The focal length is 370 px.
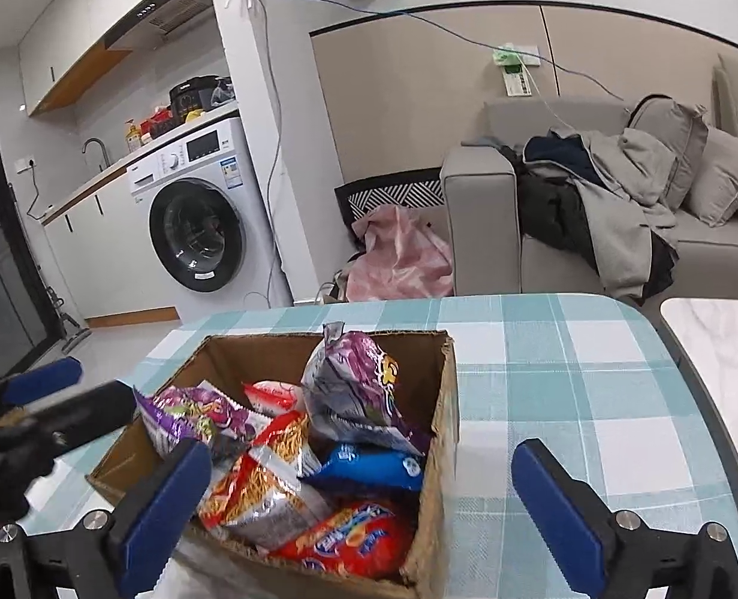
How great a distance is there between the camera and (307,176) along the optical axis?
4.409ft

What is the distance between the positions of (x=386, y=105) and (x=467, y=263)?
3.127ft

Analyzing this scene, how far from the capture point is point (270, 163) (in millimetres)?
1193

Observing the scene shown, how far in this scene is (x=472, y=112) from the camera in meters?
1.406

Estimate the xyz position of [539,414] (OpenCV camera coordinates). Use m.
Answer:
(0.138, 0.090, 0.263)

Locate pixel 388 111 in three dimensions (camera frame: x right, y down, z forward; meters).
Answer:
(0.091, -0.849, 1.503)

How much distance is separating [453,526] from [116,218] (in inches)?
76.73

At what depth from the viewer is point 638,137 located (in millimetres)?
863

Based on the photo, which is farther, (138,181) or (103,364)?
(103,364)

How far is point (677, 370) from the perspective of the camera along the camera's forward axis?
0.845 ft

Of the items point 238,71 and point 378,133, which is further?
point 378,133

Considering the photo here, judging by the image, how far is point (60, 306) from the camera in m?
1.846

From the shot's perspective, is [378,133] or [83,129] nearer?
[378,133]

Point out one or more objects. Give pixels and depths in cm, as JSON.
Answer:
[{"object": "orange noodle bag", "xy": [261, 490], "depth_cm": 15.3}, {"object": "cardboard box", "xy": [422, 586], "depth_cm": 9.2}, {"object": "blue packet", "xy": [374, 466], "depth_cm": 15.5}, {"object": "purple-edged packet", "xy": [354, 389], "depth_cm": 16.3}, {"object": "red bag", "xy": [351, 538], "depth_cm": 12.8}]

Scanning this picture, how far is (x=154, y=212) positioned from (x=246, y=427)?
1.441 m

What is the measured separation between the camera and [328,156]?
1561 mm

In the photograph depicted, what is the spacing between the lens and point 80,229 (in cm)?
161.2

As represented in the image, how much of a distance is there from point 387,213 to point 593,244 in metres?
0.949
